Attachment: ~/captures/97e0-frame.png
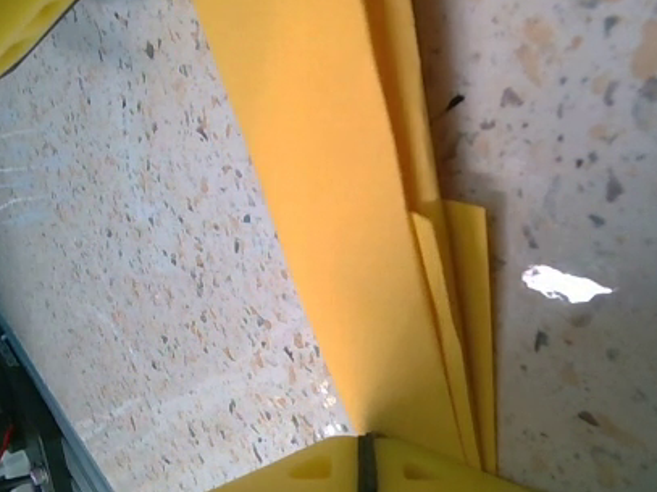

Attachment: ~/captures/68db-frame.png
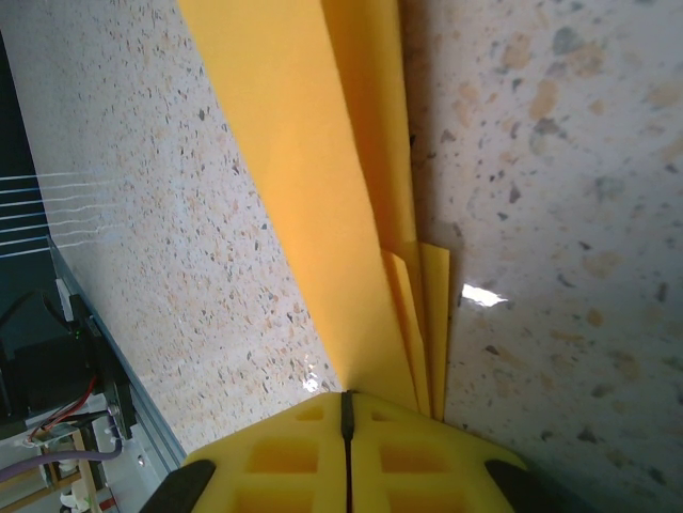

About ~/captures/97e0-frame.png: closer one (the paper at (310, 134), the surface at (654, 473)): the surface at (654, 473)
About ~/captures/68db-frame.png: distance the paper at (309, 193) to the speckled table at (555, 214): 4.2 centimeters
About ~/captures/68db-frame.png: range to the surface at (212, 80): 9.1 centimeters
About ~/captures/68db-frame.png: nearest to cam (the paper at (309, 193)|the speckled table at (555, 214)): the speckled table
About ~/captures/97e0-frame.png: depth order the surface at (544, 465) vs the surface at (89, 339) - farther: the surface at (89, 339)
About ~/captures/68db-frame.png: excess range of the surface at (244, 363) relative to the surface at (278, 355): 2.1 centimeters
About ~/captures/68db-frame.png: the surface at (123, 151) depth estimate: 20.3 centimeters
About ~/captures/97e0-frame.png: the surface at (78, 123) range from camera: 18.1 centimeters
